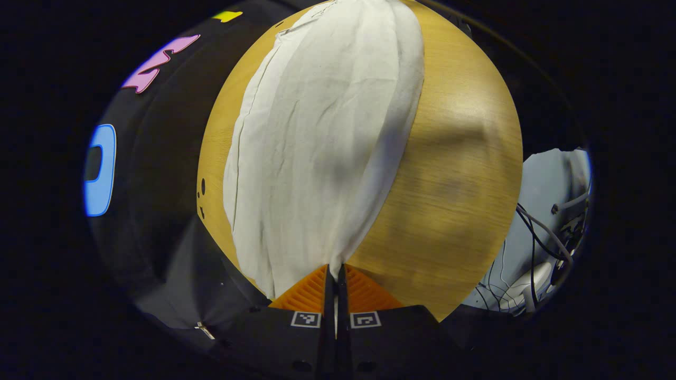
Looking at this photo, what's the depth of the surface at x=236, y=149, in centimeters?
22.2 centimeters
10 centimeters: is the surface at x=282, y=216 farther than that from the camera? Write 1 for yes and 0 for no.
1
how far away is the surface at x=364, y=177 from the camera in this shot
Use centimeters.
11.6 centimeters
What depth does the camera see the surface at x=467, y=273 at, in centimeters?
8.1 centimeters
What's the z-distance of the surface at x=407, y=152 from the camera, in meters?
0.102 meters
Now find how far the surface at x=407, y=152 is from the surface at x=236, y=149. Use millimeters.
243 millimeters
